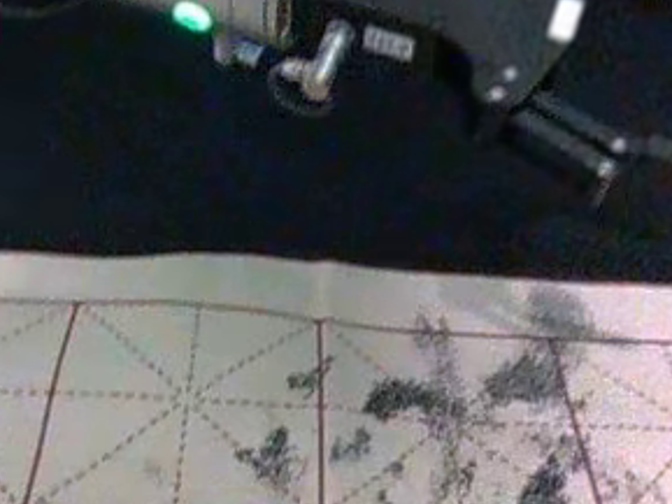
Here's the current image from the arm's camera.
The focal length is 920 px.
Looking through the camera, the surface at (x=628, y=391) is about 363mm away.
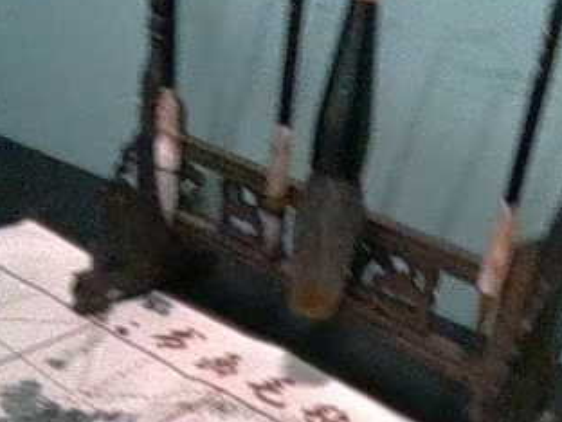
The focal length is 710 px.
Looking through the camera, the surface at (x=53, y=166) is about 658mm away.
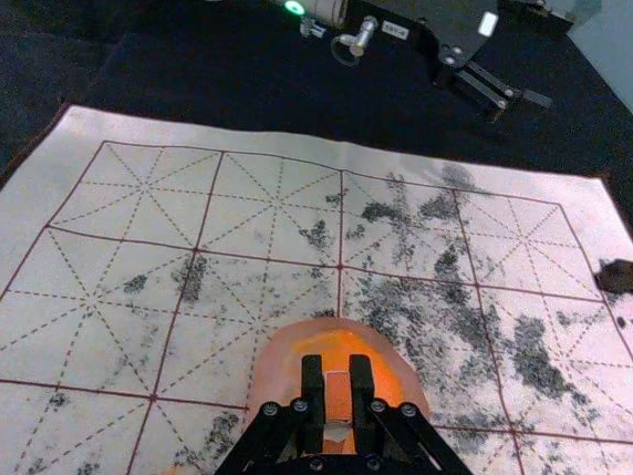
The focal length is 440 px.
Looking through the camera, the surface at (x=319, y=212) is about 331mm away.
